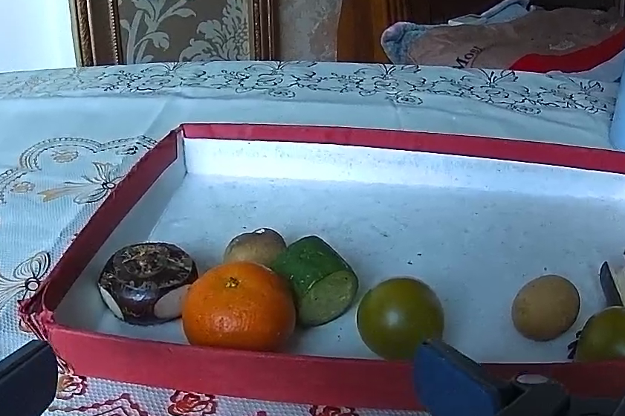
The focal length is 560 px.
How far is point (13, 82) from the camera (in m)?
0.623
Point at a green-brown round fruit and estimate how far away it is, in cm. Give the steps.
Location: (400, 317)
Opposite edges: (364, 343), (434, 292)
Apparent span = sqrt((434 - 364)^2 + (343 - 292)^2) = 87 px
True span ≈ 3.3 cm
Depth = focal length * true span / apparent span = 560 * 3.3 / 87 = 21.2 cm
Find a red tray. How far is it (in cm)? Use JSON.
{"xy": [124, 206], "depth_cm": 28.5}
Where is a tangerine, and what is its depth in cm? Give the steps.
Location: (238, 305)
Opposite edges: (183, 300), (295, 309)
Apparent span = sqrt((295 - 183)^2 + (309 - 300)^2) = 112 px
True span ≈ 4.3 cm
Depth = focal length * true span / apparent span = 560 * 4.3 / 112 = 21.5 cm
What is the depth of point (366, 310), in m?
0.205
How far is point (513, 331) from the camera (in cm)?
21.9
